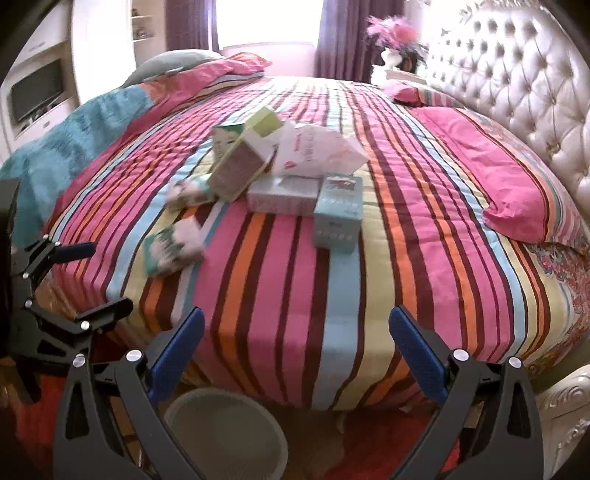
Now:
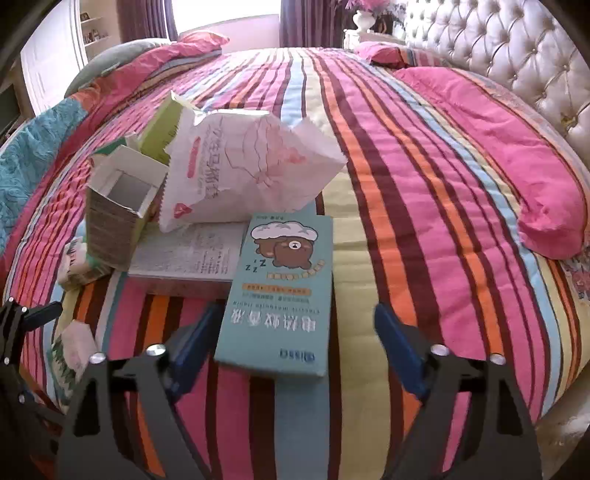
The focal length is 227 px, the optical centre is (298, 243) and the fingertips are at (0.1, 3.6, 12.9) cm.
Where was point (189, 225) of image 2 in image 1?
[287, 176]
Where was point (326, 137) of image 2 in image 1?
[361, 146]
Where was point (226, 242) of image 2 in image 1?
[310, 185]
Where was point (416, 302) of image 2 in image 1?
[404, 232]
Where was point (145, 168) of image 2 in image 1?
[261, 144]
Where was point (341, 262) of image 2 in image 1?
[365, 209]
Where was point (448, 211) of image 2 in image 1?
[429, 197]
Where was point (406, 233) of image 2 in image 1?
[400, 203]
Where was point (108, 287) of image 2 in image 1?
[212, 209]
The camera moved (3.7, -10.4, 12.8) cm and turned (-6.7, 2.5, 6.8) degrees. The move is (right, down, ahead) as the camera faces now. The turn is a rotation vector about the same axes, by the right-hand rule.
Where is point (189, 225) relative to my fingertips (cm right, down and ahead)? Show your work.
Match in image 1: (287, 176)
Lens distortion: too large to triangulate
Depth ≈ 14.1 cm
Right of the camera ≈ -7.4 cm
Down from the camera ≈ -1.3 cm
From the fingertips = (right, down, depth) - fingertips = (-7.4, -1.3, 14.1) - (0.1, 3.6, 12.9) = (-7.5, -4.9, 1.2) cm
Between the fingers? no
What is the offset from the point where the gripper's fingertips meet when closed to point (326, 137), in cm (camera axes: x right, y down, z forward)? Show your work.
Match in image 1: (361, 146)
Lens distortion: too large to triangulate
Depth ≈ 13.7 cm
Right of the camera ≈ 1.9 cm
Down from the camera ≈ -7.0 cm
From the fingertips = (right, down, depth) - fingertips = (1.9, -7.0, 13.7) - (0.1, 3.6, 12.9) = (1.8, -10.6, 0.8) cm
Between the fingers? no
